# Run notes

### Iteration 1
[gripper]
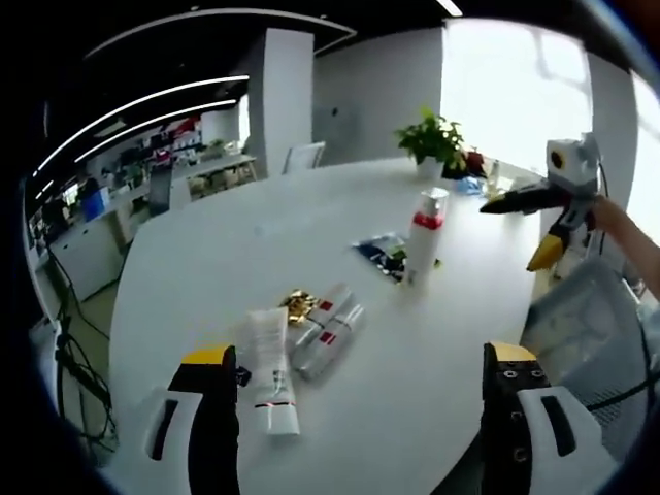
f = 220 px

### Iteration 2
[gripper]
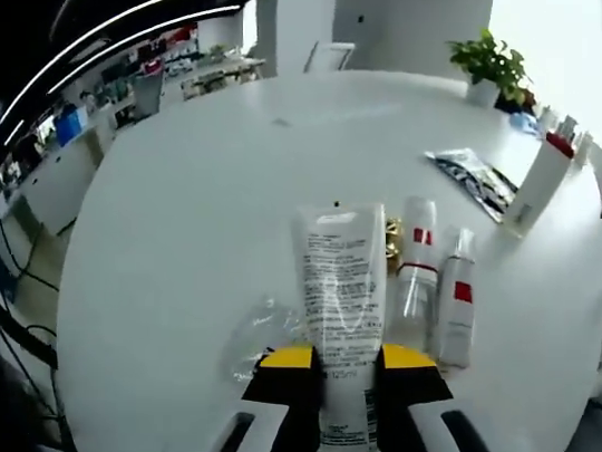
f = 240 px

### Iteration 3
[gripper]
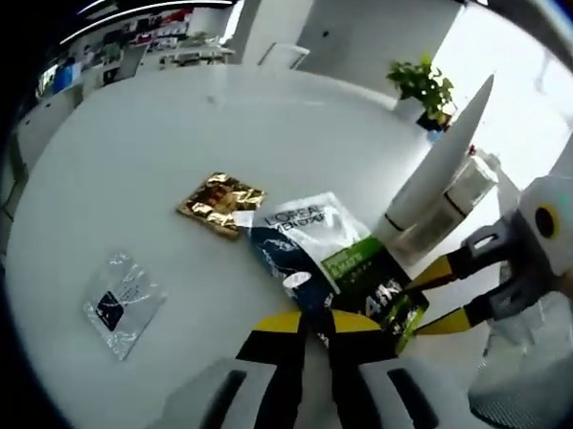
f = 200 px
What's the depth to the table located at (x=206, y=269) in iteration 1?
approx. 15.4 in
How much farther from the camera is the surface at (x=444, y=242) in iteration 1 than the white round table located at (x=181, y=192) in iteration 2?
7.9 in
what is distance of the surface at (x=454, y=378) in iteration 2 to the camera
approx. 4.3 in
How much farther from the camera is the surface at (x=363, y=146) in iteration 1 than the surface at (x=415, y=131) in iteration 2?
91.9 in
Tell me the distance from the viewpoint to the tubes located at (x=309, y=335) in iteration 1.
approx. 9.7 in
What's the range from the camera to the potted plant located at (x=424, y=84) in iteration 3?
approx. 24.1 in
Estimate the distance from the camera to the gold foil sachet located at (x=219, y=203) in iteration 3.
approx. 6.8 in
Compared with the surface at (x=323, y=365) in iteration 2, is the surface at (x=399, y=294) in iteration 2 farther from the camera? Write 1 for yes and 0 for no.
1
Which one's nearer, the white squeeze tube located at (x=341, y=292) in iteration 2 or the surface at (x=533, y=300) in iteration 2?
the white squeeze tube located at (x=341, y=292) in iteration 2
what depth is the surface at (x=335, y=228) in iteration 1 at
approx. 21.2 in
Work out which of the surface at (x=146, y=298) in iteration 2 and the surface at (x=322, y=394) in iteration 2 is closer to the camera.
the surface at (x=322, y=394) in iteration 2
